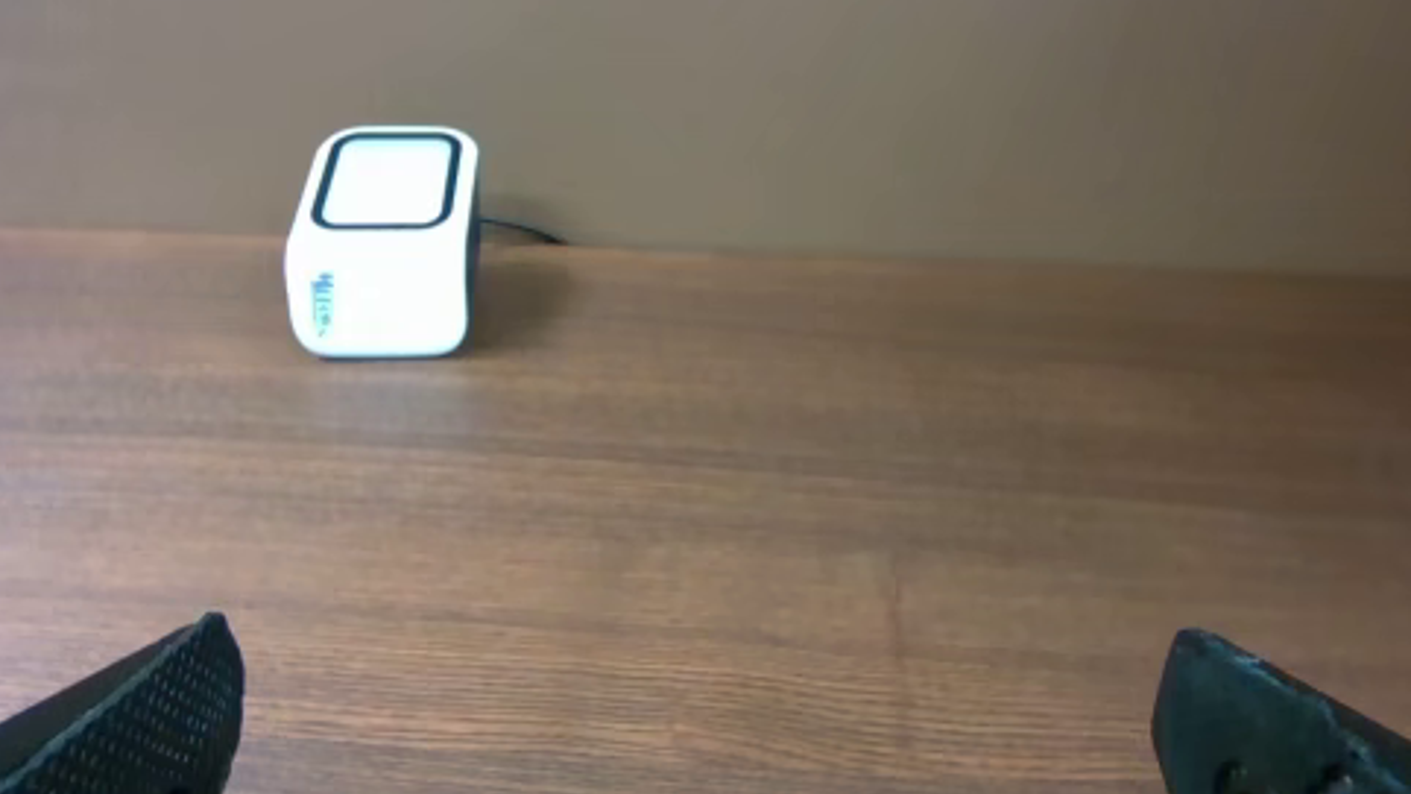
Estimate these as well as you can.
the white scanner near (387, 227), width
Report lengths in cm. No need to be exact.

9 cm

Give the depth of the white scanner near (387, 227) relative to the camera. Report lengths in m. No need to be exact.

0.49 m

